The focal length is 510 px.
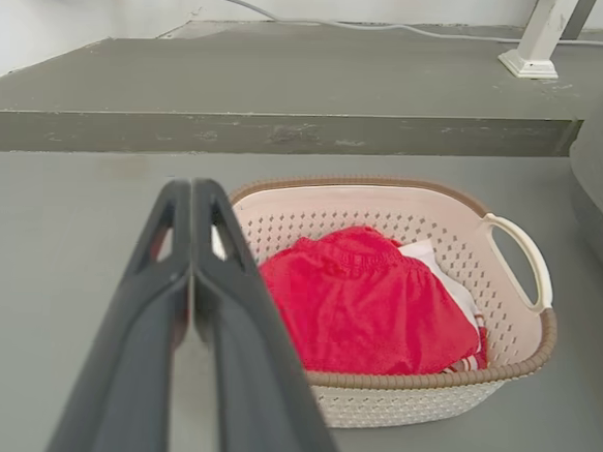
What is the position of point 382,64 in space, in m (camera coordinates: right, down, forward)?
(0.140, -0.284, 0.915)

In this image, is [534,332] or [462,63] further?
[462,63]

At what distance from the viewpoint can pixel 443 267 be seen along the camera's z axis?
63.5 cm

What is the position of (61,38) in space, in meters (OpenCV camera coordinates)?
(-0.411, -0.327, 0.790)

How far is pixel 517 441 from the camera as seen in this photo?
56.3cm

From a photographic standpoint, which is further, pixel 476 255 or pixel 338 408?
pixel 476 255

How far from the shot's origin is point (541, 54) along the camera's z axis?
93.5 cm

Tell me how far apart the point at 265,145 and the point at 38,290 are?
0.40 m

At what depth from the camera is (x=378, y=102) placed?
82.3 cm

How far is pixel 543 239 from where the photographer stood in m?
0.77

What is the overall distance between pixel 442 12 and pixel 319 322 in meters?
0.80

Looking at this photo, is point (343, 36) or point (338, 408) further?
point (343, 36)

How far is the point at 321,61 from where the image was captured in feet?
2.96

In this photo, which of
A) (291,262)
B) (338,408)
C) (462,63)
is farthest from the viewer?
(462,63)

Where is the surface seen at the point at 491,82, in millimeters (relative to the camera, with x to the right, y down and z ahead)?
(312, -243, 914)

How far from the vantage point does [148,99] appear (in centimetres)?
74.8

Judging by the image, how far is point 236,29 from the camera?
96.5 centimetres

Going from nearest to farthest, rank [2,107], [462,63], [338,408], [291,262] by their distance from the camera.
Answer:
[338,408] → [291,262] → [2,107] → [462,63]

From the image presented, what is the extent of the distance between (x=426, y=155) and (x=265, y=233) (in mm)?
375

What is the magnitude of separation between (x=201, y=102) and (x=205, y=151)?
7.8 centimetres

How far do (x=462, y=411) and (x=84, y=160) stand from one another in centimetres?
58.4

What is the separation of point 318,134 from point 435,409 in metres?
0.44

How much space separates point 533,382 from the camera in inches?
24.04
